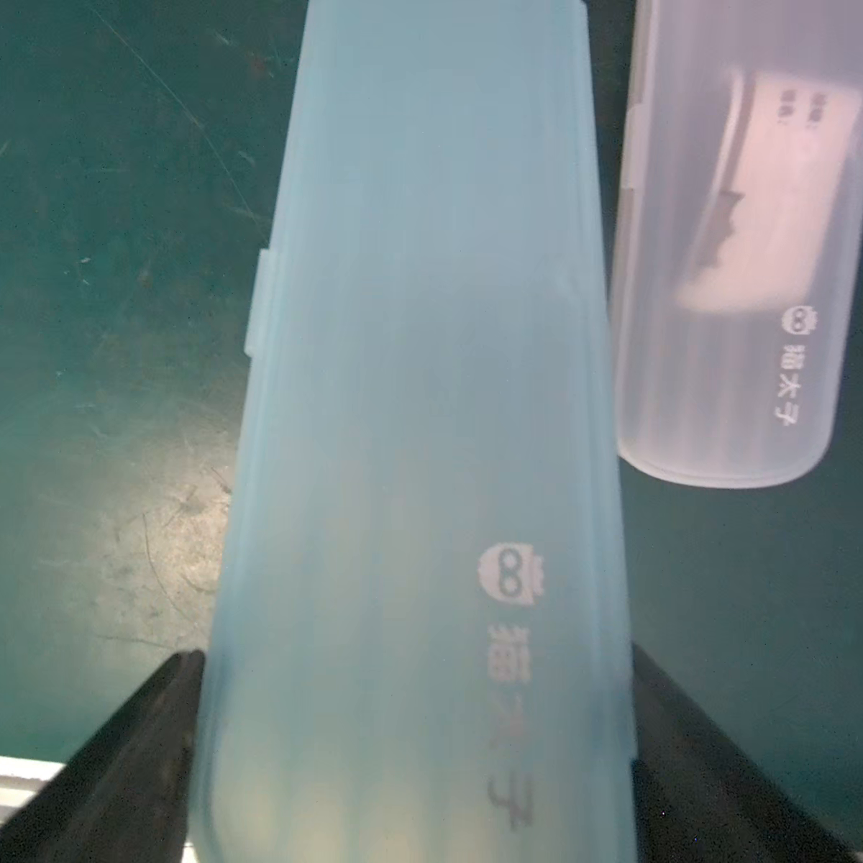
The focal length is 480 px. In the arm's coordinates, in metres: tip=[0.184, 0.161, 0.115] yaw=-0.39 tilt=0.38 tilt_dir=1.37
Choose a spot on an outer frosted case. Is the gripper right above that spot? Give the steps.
Outer frosted case: pixel (754, 94)
Where the gripper would land: (404, 519)
Error right in the image ~ 0.117 m
Error up in the image ~ 0.146 m
Image right, in the arm's axes = (cos(yaw), sin(yaw)) = (cos(-0.39), sin(-0.39)) = (0.925, -0.380)
Image up, in the arm's axes = (-sin(yaw), cos(yaw)) = (0.380, 0.925)
Move = error right * image right + error up * image up = 0.117 * (0.925, -0.380) + 0.146 * (0.380, 0.925) = (0.164, 0.091) m
Target = tip + move = (0.184, 0.161) + (0.164, 0.091) = (0.348, 0.252) m
Distance to move = sqrt(0.164**2 + 0.091**2) = 0.188 m
Lined up (within 0.02 m)? 0.188 >= 0.02, so no
